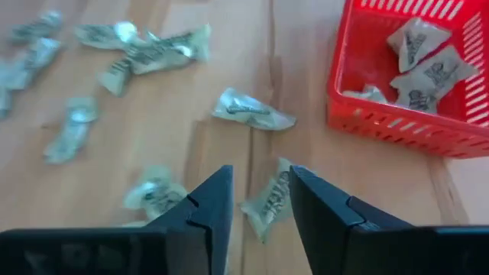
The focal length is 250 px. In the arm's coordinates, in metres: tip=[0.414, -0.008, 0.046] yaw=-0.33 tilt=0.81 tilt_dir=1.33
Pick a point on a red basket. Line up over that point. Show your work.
Red basket: at (448, 134)
Where the gripper would land: (267, 202)
Gap right in the image ≈ 0.097 m
Gap up in the image ≈ 0.027 m
Image right, in the arm's axes = (cos(yaw), sin(yaw)) = (cos(-0.33), sin(-0.33)) = (0.946, -0.324)
Image up, in the arm's axes = (-sin(yaw), cos(yaw)) = (0.324, 0.946)
Move = gap right × image right + gap up × image up = 0.097 × (0.946, -0.324) + 0.027 × (0.324, 0.946) = (0.101, -0.006) m
New position = tip + move = (0.414, -0.008) + (0.101, -0.006) = (0.515, -0.014) m
Length of the move = √(0.101² + (-0.006)²) = 0.101 m
Already lined up (within 0.02 m)? 0.101 ≥ 0.02, so no
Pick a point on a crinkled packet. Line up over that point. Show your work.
Crinkled packet: at (238, 108)
Where the gripper would land: (267, 202)
Gap right in the image ≈ -0.018 m
Gap up in the image ≈ 0.067 m
Image right, in the arm's axes = (cos(yaw), sin(yaw)) = (cos(-0.33), sin(-0.33)) = (0.946, -0.324)
Image up, in the arm's axes = (-sin(yaw), cos(yaw)) = (0.324, 0.946)
Move = gap right × image right + gap up × image up = -0.018 × (0.946, -0.324) + 0.067 × (0.324, 0.946) = (0.005, 0.069) m
New position = tip + move = (0.414, -0.008) + (0.005, 0.069) = (0.419, 0.061) m
Length of the move = √(0.005² + 0.069²) = 0.069 m
Already lined up (within 0.02 m)? 0.069 ≥ 0.02, so no
